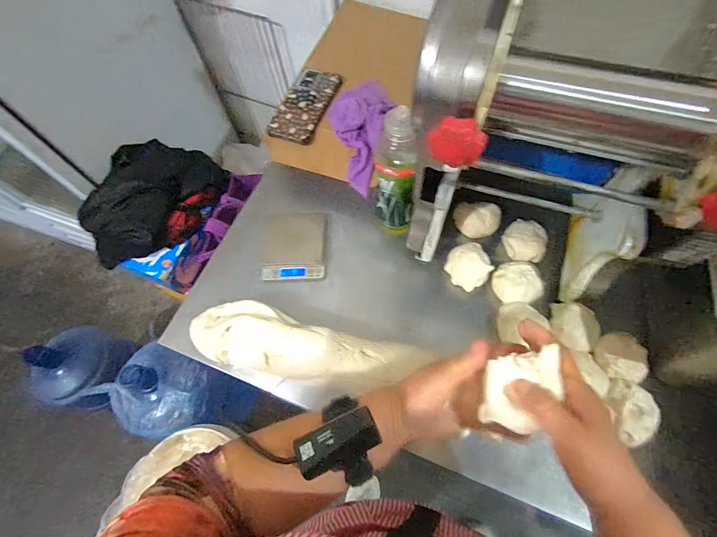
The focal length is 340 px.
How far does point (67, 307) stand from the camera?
1569mm

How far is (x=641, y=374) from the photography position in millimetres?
465

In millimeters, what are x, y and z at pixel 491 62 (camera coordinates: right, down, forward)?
(102, -159, 264)

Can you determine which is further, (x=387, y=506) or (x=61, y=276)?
(x=61, y=276)

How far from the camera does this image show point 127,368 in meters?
0.910

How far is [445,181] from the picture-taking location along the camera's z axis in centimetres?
43.0

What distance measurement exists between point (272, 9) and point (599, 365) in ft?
3.483

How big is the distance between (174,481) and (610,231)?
538 millimetres

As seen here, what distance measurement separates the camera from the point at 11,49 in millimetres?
698

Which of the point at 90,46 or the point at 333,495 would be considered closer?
the point at 333,495

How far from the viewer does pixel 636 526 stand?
9.28 inches

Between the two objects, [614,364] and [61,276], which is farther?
[61,276]

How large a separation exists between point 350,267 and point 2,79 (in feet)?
2.695

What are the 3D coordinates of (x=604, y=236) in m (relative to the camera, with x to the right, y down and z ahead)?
(0.317, -0.041, 0.444)

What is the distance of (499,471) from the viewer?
450 millimetres

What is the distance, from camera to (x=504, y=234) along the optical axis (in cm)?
57.8

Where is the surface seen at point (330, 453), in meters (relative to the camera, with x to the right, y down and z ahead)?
(-0.023, 0.149, 0.277)

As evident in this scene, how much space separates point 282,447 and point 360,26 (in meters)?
0.823

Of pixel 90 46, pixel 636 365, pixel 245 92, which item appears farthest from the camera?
pixel 245 92

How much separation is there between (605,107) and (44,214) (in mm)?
1778

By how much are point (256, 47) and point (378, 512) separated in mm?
1144

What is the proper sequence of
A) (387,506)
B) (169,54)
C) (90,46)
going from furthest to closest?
(169,54) > (90,46) > (387,506)

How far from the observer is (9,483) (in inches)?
41.59
